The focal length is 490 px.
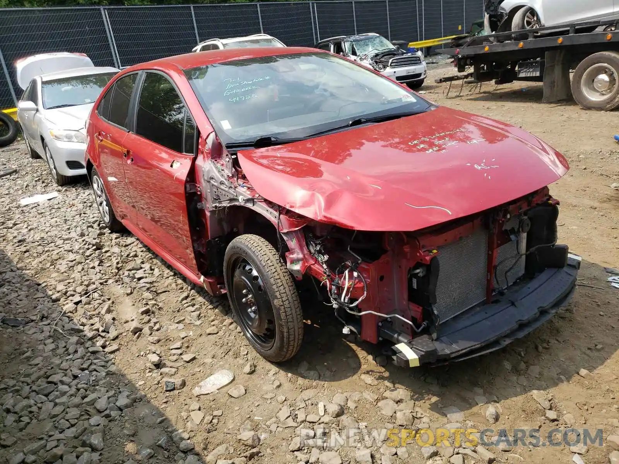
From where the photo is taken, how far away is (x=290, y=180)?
8.57ft

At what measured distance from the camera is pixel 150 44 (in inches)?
642

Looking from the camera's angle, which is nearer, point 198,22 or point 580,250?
point 580,250

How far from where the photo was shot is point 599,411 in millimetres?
2555

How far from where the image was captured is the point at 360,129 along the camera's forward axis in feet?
10.7

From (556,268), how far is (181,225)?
8.25 feet

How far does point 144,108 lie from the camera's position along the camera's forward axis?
3928 millimetres

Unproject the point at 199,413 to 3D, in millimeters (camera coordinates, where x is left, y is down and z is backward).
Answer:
(634, 1048, -2848)

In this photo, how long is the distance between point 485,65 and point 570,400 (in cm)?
1014

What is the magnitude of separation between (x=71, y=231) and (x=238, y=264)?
342 centimetres

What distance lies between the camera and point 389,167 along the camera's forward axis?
2.66m

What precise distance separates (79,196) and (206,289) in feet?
14.4

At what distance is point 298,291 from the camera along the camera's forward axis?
10.4ft

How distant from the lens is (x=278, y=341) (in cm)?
290

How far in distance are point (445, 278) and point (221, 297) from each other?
1.99m

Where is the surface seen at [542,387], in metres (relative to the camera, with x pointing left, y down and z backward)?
(-1.30, 0.87, -2.74)

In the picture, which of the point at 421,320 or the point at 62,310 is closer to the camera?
the point at 421,320

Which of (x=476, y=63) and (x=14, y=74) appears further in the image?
(x=14, y=74)

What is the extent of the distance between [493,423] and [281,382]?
3.99 ft

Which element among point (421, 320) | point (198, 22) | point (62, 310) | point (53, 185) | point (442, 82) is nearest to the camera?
point (421, 320)

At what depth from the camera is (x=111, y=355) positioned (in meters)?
3.48

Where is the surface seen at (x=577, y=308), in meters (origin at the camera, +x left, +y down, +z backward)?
(-1.86, 0.53, -3.43)

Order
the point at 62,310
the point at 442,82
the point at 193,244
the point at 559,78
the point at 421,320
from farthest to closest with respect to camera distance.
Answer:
the point at 442,82, the point at 559,78, the point at 62,310, the point at 193,244, the point at 421,320
